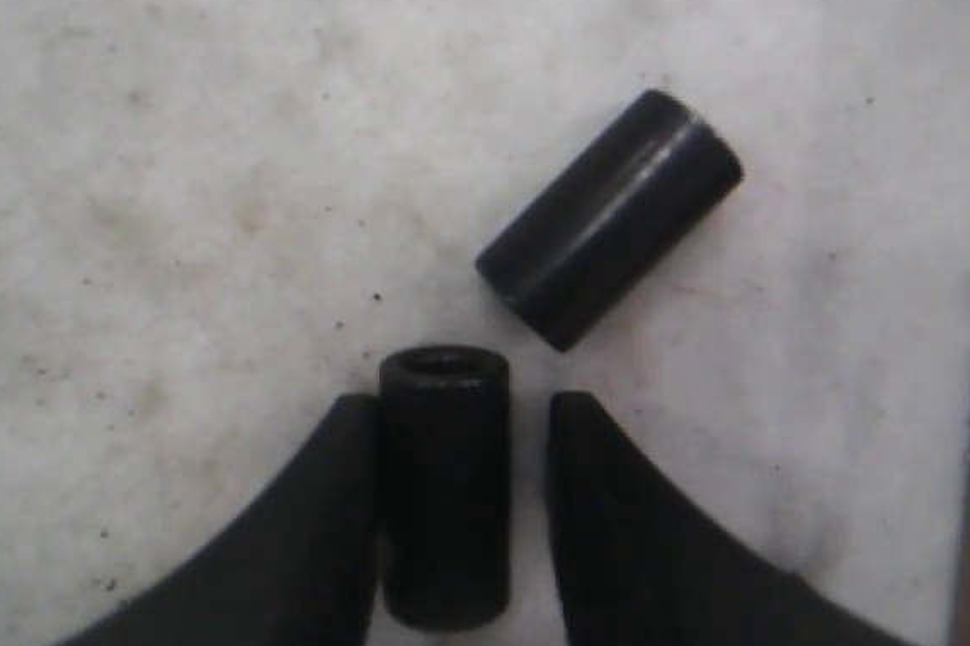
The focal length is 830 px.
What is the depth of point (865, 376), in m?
0.129
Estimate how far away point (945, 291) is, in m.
0.128
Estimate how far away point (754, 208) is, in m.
0.125
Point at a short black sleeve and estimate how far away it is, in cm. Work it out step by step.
Position in the image: (443, 498)
Edge pixels: (444, 345), (444, 631)
Span in pixels = 631 - 345 = 286 px
True span: about 3.7 cm
Distance = focal length * true span / span in pixels = 830 * 3.7 / 286 = 10.7 cm
